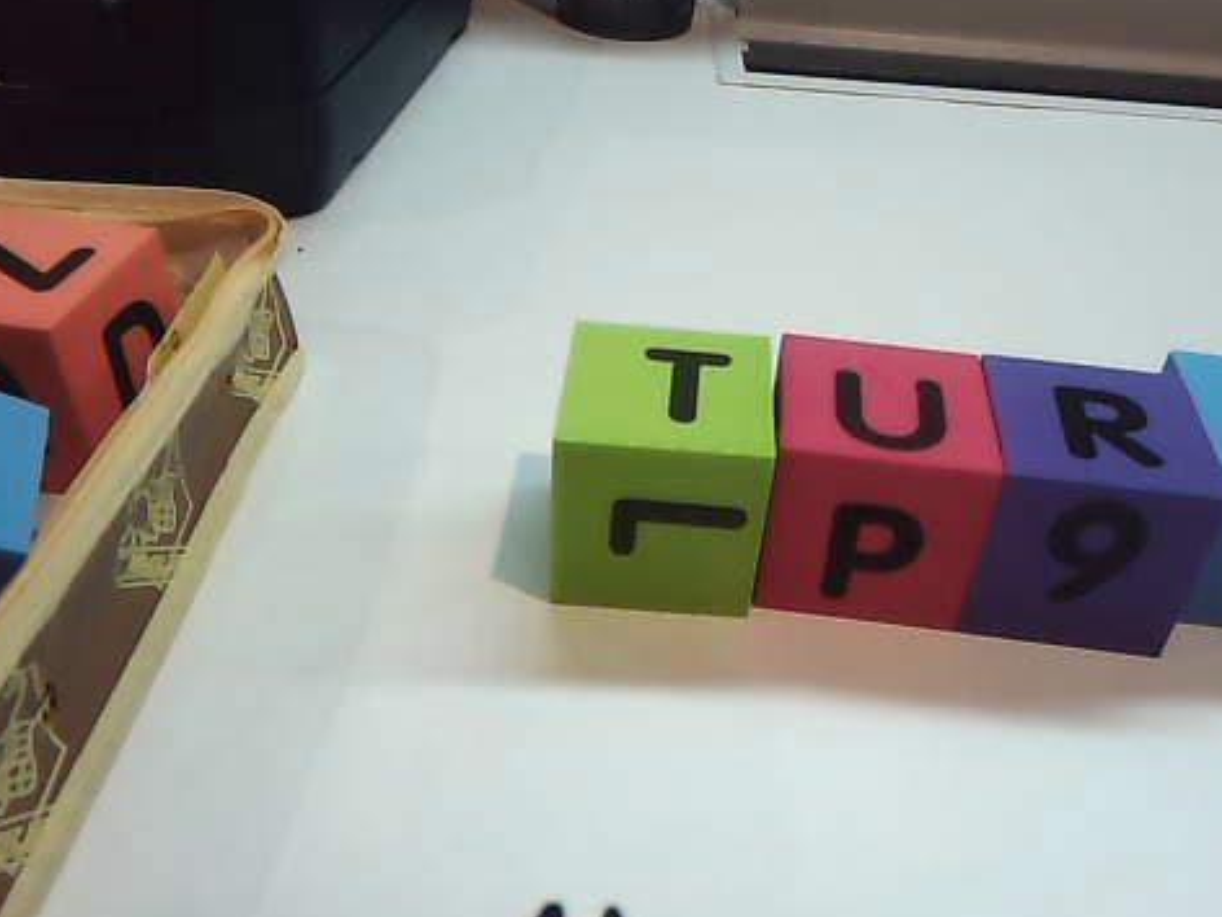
Input: Which side edge of the image is the red block near (891, 467) not close to, right or left?
Output: left
Input: From the camera's view, the purple block near (1117, 498) is not on which side of the red block near (891, 467): right or left?
Output: left
